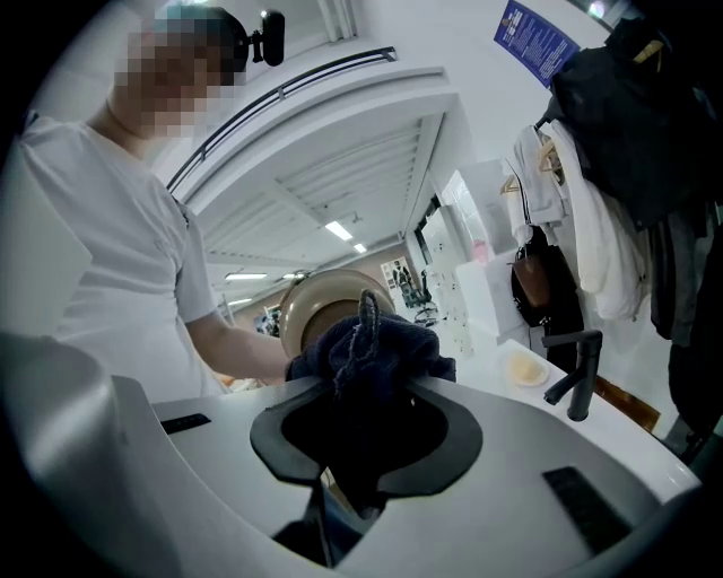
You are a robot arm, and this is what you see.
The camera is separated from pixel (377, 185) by 2.50 m.
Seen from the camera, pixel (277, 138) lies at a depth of 1.02 m.
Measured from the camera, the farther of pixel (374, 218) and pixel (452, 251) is pixel (374, 218).
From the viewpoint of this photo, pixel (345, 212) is 3.03 m away.
